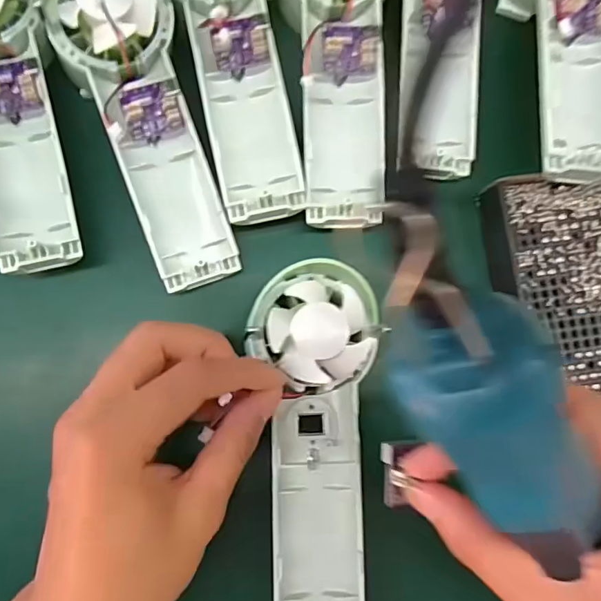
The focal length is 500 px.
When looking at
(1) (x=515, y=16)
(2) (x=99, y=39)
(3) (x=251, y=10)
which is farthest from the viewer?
(1) (x=515, y=16)

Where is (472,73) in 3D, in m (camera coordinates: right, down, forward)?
(0.093, -0.125, 0.286)

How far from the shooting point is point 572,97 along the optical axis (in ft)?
0.942

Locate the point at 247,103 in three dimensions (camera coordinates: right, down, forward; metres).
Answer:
(-0.030, -0.108, 0.276)

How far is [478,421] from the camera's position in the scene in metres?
0.108

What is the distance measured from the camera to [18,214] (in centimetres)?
24.6

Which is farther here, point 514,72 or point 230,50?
point 514,72

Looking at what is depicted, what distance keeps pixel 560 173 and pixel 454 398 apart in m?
0.209

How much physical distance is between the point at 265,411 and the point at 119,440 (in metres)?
0.071

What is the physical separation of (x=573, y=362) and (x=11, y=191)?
0.311 metres

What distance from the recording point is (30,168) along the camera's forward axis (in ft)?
0.831

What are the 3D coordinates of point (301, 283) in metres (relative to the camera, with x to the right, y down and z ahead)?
(0.000, -0.008, 0.247)

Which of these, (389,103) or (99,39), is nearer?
(99,39)

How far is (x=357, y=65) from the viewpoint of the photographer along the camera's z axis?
0.272m

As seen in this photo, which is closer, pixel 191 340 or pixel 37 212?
pixel 191 340

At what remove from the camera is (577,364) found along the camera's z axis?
0.279m

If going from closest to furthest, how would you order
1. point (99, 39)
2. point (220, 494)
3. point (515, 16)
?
point (220, 494) → point (99, 39) → point (515, 16)

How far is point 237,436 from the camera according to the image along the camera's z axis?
0.208 metres

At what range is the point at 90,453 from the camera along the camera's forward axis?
168mm

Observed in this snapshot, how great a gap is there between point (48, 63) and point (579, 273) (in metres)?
0.306

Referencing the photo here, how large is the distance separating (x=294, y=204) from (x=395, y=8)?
4.77 inches

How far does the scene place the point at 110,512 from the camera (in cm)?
17.2

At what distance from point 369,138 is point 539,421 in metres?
0.205
